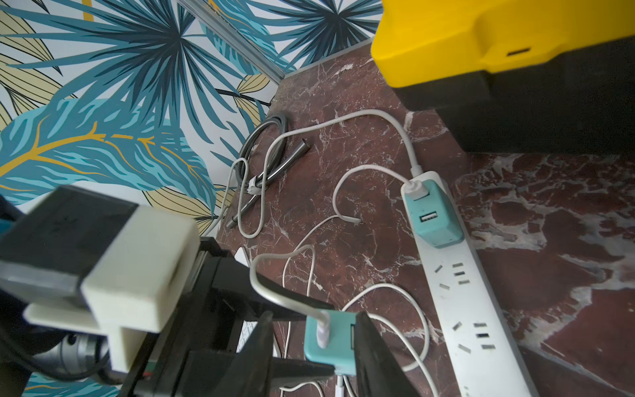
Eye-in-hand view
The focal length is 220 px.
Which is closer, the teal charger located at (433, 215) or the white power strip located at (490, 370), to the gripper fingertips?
teal charger
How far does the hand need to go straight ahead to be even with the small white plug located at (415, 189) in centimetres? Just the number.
9.0
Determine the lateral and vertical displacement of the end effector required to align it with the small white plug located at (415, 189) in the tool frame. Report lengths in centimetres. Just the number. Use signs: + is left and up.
(-7.7, 1.7)
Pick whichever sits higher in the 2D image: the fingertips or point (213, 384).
the fingertips
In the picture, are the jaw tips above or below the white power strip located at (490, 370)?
above
